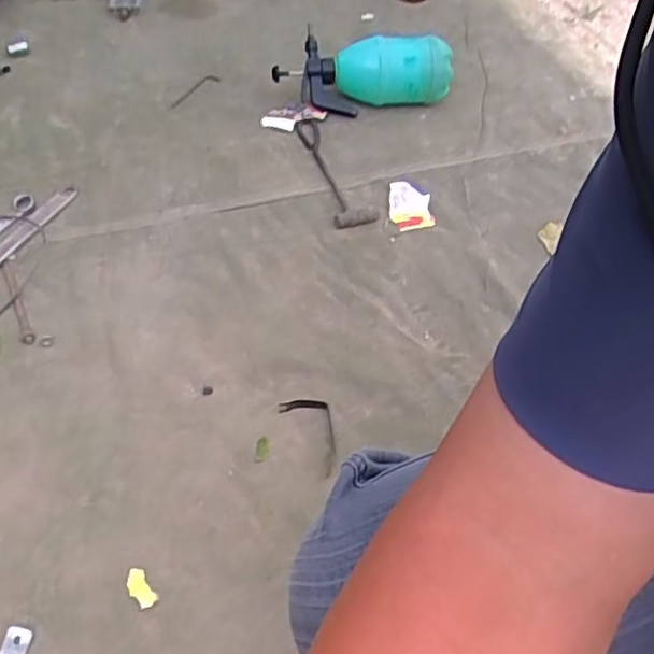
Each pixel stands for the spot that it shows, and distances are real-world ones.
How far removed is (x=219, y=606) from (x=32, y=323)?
18.78 inches

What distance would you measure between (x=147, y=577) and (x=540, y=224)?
77.9 centimetres

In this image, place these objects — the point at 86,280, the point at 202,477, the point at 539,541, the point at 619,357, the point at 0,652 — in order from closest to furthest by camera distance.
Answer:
the point at 619,357
the point at 539,541
the point at 0,652
the point at 202,477
the point at 86,280

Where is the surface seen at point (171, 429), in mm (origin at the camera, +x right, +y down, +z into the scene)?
(-194, 128, 861)

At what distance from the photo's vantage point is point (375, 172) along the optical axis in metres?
1.154

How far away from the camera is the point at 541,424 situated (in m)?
0.227

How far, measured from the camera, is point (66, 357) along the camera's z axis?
0.926 m

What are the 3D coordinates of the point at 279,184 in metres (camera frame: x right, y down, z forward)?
(-0.078, -0.233, 1.130)

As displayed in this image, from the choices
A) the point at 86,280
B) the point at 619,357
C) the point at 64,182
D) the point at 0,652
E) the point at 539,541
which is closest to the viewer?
the point at 619,357

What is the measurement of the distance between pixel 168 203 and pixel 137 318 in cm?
23.1

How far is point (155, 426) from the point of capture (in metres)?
0.858

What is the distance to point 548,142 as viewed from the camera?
1.208m

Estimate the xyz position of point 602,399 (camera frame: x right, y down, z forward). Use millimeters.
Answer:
(85, 22, 212)

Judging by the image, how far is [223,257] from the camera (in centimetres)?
104.0

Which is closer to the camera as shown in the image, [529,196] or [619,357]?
[619,357]

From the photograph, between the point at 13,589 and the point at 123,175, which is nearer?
the point at 13,589

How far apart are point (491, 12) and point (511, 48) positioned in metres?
0.092

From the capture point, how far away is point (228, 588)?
74.8 cm

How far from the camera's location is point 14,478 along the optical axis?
81.6cm

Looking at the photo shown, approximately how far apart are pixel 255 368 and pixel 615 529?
28.62 inches

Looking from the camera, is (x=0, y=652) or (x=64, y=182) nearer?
(x=0, y=652)

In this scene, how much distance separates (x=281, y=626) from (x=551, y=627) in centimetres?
54.3

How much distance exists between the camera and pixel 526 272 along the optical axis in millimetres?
1063
